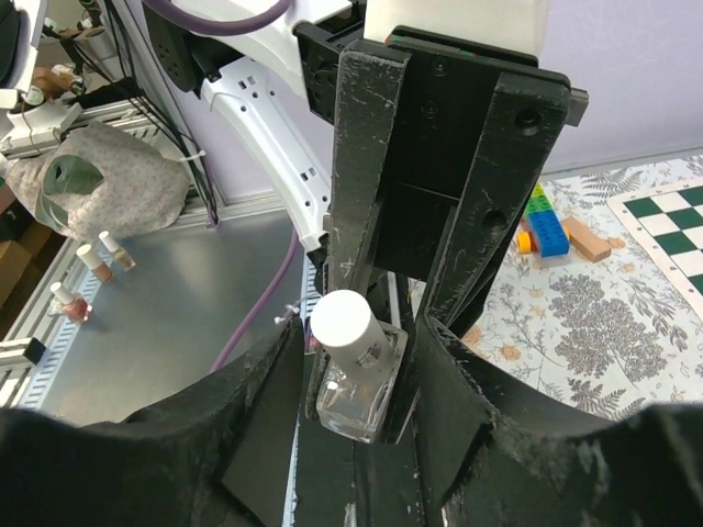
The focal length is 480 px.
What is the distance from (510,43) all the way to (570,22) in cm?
61.2

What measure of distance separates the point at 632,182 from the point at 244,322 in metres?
0.580

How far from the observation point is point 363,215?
159 millimetres

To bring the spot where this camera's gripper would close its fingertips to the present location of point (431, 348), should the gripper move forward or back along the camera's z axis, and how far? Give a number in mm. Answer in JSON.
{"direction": "back", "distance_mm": 33}

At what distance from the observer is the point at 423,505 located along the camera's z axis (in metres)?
0.426

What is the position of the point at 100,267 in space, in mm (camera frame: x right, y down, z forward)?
(-385, 6, 734)

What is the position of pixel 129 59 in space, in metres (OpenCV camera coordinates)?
(-0.306, -0.281, 0.659)

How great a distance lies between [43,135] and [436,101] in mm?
1316

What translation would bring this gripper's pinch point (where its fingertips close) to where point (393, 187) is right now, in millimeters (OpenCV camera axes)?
(14, -49, 31)

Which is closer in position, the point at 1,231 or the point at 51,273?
the point at 51,273

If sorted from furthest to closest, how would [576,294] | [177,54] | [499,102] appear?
[576,294], [177,54], [499,102]

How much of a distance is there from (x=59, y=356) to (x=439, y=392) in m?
0.709

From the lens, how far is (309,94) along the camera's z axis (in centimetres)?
31.0

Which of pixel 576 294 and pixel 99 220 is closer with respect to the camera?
pixel 576 294

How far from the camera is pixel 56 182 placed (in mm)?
727

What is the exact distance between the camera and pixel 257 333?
61.5 cm

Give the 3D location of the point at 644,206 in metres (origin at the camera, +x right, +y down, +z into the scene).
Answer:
(0.397, -0.076, 0.631)

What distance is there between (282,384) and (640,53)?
0.786 m

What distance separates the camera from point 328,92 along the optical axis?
28.8 centimetres

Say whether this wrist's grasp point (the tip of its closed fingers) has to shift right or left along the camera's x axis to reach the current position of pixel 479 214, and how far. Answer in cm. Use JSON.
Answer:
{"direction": "right", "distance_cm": 3.9}

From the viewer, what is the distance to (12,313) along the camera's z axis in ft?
6.328

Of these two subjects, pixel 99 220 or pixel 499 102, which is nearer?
pixel 499 102

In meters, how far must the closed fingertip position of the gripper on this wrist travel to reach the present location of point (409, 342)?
0.019

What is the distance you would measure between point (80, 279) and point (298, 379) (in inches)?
30.27

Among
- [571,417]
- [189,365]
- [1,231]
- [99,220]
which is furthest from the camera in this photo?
[1,231]

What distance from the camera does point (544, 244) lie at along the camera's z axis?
1.853 feet

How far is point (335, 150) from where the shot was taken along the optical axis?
0.158m
